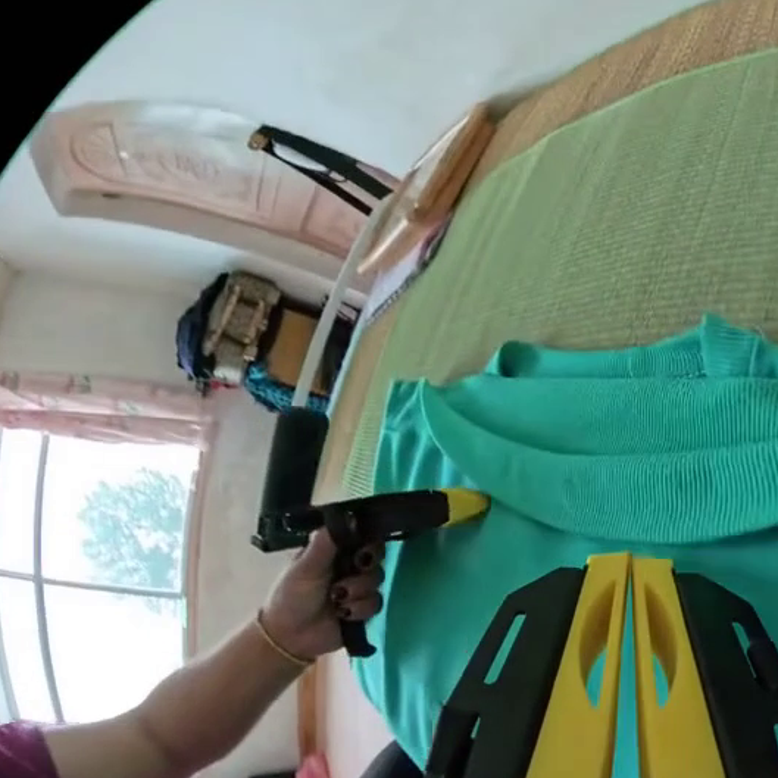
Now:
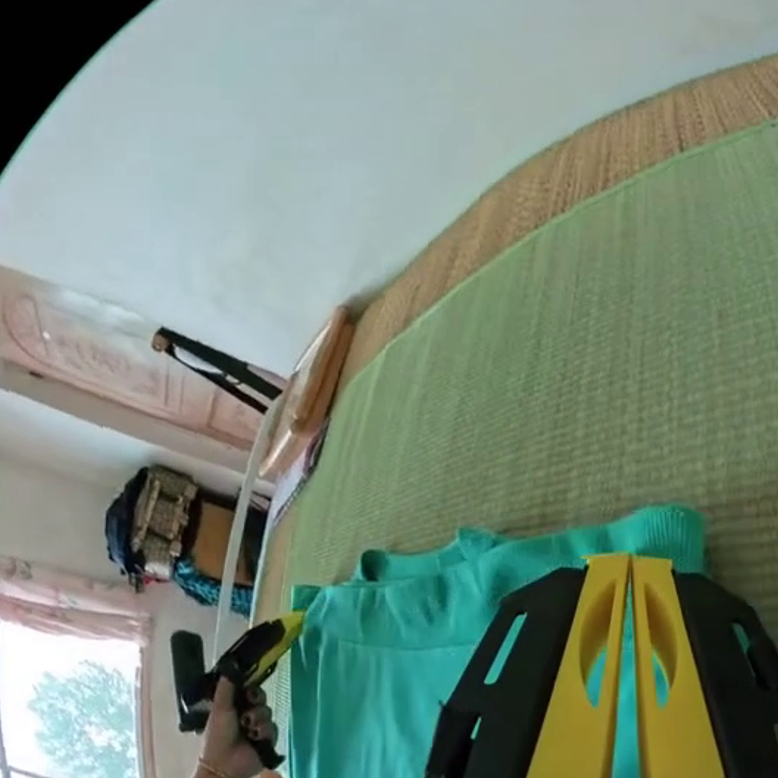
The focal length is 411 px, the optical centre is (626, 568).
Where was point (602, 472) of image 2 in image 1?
out of view
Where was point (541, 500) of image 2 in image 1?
out of view
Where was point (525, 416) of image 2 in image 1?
out of view
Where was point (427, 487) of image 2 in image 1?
[612, 276]
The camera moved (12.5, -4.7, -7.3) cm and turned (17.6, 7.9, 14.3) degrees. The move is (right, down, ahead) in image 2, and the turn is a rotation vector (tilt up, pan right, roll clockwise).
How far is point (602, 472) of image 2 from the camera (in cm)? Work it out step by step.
Same point in image 1: out of view, so can't triangulate
Depth by eye ~ 30.8 cm
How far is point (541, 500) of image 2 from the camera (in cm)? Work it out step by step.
Same point in image 1: out of view, so can't triangulate
Depth by eye ~ 34.0 cm
